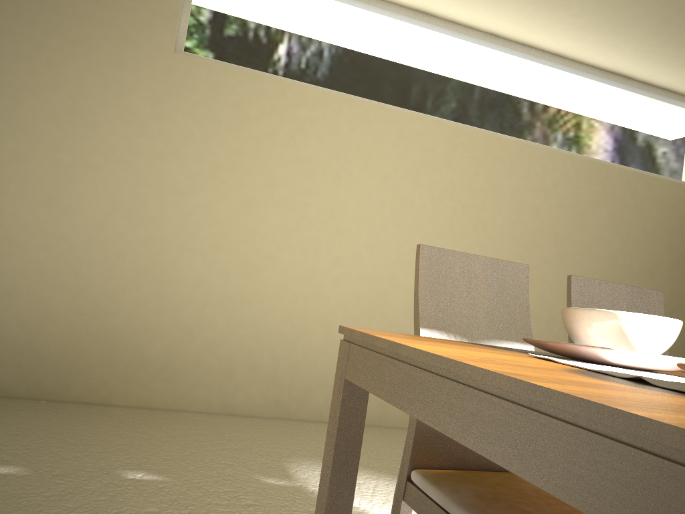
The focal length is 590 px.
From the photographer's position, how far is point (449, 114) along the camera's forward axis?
4433mm

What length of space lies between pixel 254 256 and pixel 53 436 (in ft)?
5.12

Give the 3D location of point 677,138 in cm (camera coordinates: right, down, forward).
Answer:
(289, -102, 512)

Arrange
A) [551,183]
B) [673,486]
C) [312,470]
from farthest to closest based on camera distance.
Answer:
[551,183] > [312,470] > [673,486]

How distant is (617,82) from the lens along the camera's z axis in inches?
194

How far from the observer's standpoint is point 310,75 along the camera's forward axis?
410 centimetres

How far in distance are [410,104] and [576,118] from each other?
4.82ft

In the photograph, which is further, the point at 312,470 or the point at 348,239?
the point at 348,239

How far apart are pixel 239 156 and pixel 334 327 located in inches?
50.8

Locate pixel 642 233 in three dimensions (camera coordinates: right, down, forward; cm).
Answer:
(244, -19, 483)

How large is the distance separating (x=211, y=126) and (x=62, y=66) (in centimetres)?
91

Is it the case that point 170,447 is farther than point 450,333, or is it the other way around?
point 170,447

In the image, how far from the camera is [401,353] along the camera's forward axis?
95 centimetres

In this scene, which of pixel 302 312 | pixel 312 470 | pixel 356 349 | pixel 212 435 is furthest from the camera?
pixel 302 312

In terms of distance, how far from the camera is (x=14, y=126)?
3.42 m

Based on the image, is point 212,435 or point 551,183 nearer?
point 212,435

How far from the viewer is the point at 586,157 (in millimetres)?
4797

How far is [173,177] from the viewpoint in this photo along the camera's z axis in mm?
3696

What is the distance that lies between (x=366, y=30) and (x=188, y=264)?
6.82 feet

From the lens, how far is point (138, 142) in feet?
11.9

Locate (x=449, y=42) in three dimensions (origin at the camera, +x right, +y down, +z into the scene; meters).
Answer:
(0.80, -1.61, 4.44)

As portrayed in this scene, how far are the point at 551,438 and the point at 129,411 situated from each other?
332cm

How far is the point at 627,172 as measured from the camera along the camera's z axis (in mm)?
4797
